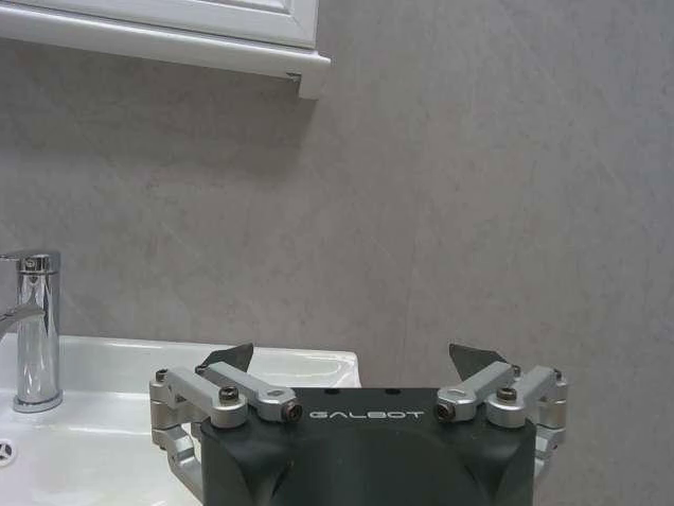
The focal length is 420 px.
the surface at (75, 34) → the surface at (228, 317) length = 38.7 centimeters.
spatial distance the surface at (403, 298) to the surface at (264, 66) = 37.4 centimeters.
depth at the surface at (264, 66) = 49.3 centimeters.
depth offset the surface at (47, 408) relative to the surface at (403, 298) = -14.6 centimeters.
